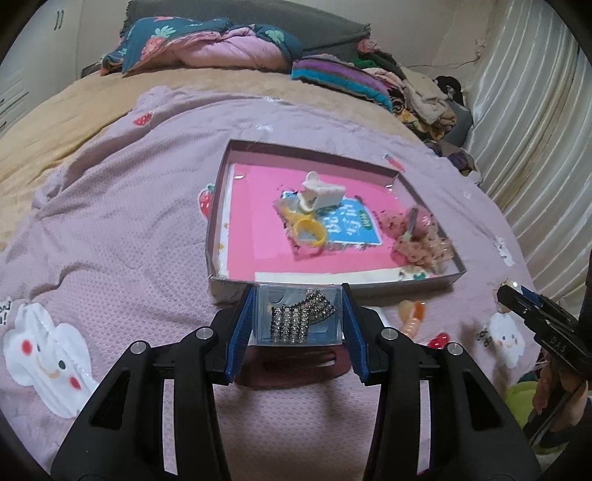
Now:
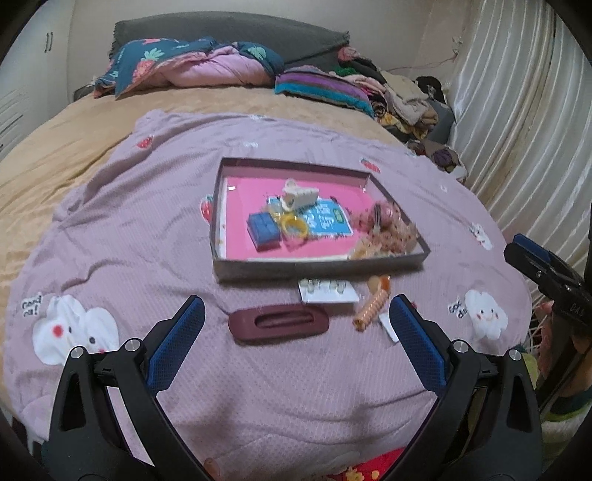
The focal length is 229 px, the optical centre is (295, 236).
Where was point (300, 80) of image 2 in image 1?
[318, 67]
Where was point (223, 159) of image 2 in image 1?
[231, 142]
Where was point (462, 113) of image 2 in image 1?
[481, 118]
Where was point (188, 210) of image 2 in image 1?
[182, 202]
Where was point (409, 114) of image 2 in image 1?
[427, 113]
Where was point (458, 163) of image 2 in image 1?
[473, 168]
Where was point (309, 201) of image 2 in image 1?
[334, 201]
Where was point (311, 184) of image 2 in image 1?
[334, 179]
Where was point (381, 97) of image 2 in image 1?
[400, 93]
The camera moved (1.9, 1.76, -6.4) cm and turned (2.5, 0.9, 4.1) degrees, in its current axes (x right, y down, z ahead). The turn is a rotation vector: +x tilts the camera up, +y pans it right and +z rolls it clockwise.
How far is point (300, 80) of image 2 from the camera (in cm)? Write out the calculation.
Same point in image 1: (318, 67)
Lens distortion: too large to triangulate
Depth by eye ~ 104.1 cm
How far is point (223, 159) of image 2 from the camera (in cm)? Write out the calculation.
Same point in image 1: (231, 142)
Lens distortion: too large to triangulate
Depth by eye ~ 36.5 cm
